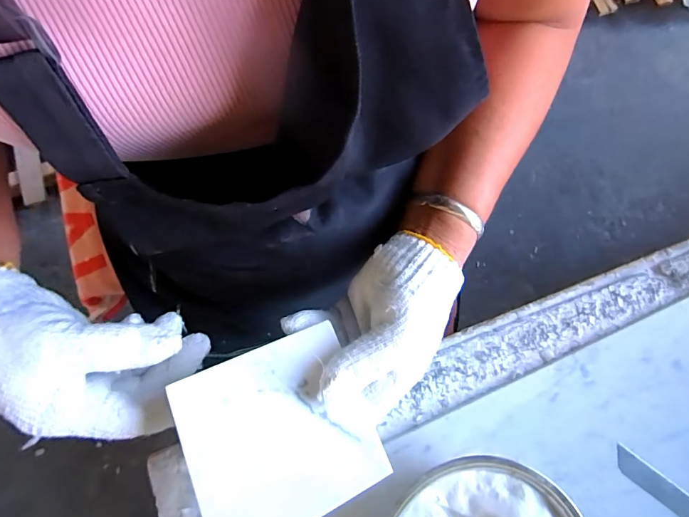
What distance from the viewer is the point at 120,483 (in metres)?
1.130

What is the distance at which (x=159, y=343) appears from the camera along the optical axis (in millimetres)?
258

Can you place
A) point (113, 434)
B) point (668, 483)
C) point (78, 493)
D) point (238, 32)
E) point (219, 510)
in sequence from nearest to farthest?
point (238, 32) → point (219, 510) → point (113, 434) → point (668, 483) → point (78, 493)

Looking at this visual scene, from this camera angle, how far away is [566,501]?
256 millimetres

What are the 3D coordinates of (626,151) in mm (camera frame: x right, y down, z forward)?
(902, -343, 1178)

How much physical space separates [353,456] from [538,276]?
1.005 metres

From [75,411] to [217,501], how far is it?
0.325ft

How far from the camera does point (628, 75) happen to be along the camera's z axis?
1186mm

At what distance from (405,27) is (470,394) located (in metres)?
0.272

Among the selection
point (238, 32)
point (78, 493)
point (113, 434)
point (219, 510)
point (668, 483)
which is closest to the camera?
point (238, 32)

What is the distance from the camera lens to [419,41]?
0.165 metres

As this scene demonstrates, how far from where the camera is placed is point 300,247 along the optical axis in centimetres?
28.8

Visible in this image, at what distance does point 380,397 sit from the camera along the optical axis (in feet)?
0.858

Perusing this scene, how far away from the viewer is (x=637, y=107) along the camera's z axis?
117.9 centimetres

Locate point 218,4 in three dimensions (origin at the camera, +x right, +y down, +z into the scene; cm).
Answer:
(-4.7, -9.6, 15.3)

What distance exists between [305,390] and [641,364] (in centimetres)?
27.5

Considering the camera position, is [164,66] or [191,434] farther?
[191,434]

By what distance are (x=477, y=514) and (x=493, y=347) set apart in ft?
0.398

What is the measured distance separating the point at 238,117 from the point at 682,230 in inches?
54.66

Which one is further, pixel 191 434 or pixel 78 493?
pixel 78 493

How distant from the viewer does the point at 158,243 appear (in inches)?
9.34

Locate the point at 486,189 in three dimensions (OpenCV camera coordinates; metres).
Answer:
(0.102, -0.049, 0.273)
